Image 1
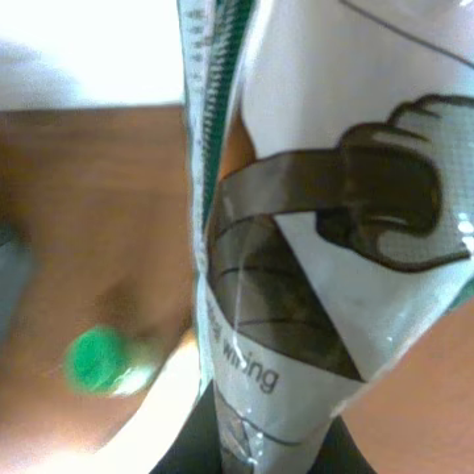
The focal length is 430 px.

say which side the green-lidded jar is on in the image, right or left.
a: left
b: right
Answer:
a
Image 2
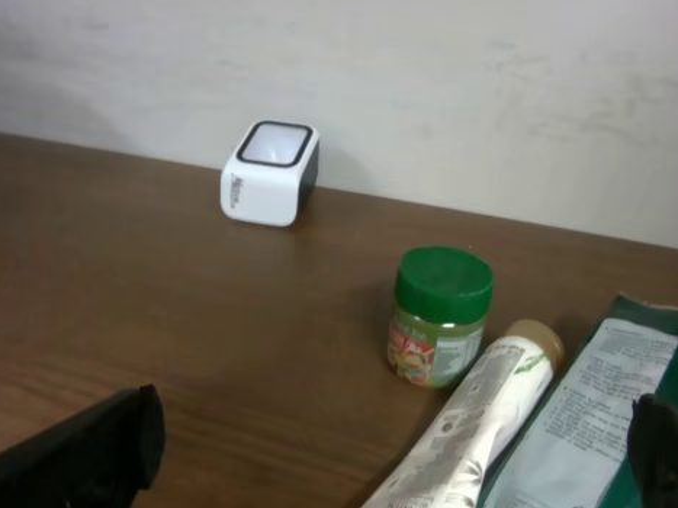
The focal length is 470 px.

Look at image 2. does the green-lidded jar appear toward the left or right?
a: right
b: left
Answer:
a
